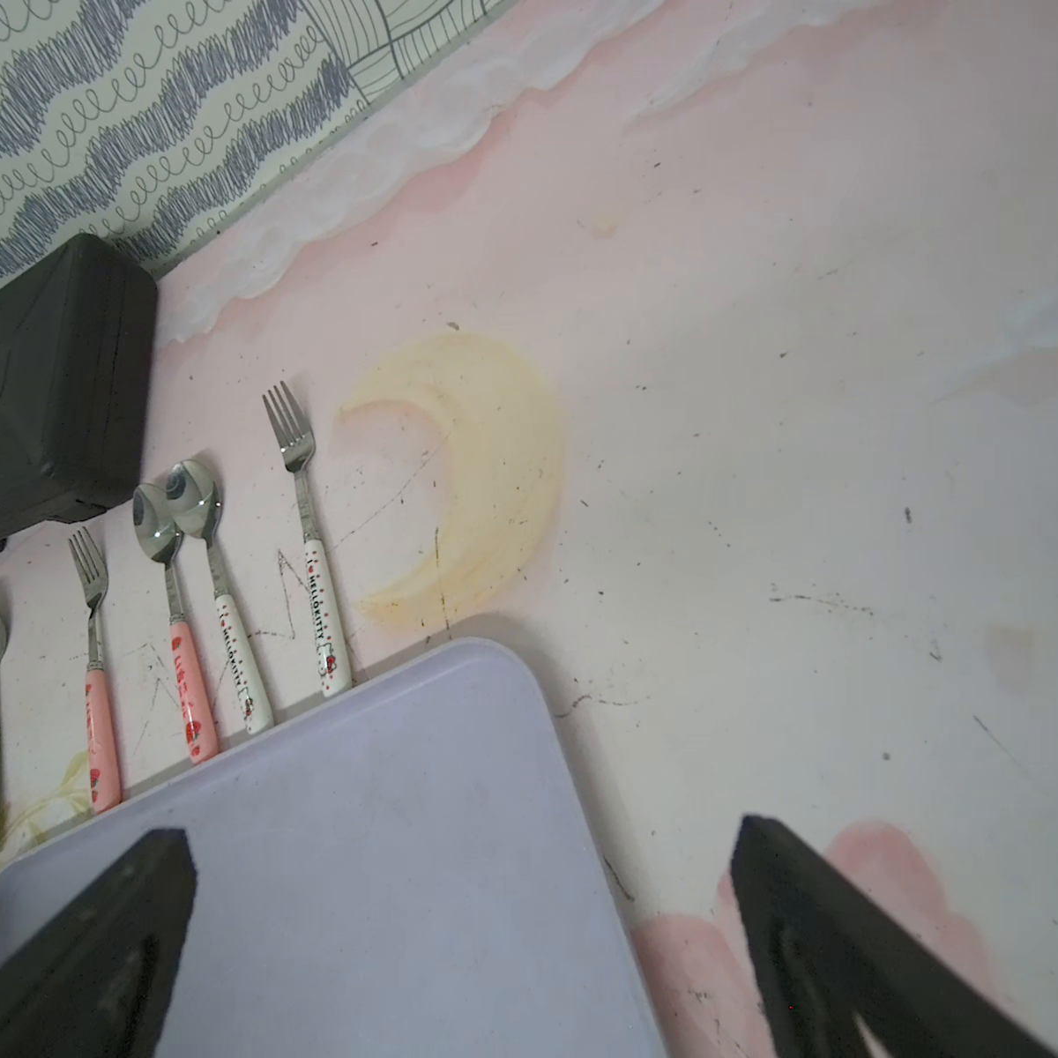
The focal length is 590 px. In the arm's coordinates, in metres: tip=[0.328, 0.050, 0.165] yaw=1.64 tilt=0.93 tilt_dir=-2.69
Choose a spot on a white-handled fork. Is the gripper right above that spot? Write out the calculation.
White-handled fork: at (316, 614)
Spot straight below the gripper: (641, 809)
Gap right in the picture ≈ -0.156 m
Gap up in the picture ≈ 0.083 m
Picture right, in the arm's axes = (cos(yaw), sin(yaw)) = (cos(1.64), sin(1.64)) = (-0.069, 0.998)
Picture up, in the arm's axes = (-sin(yaw), cos(yaw)) = (-0.998, -0.069)
Move = gap right * picture right + gap up * picture up = -0.156 * (-0.069, 0.998) + 0.083 * (-0.998, -0.069) = (-0.072, -0.161) m
Goal = tip + move = (0.328, 0.050) + (-0.072, -0.161) = (0.256, -0.111) m
Distance to move = sqrt((-0.072)^2 + (-0.161)^2) = 0.176 m
Lined up (within 0.02 m)? 0.176 >= 0.02, so no
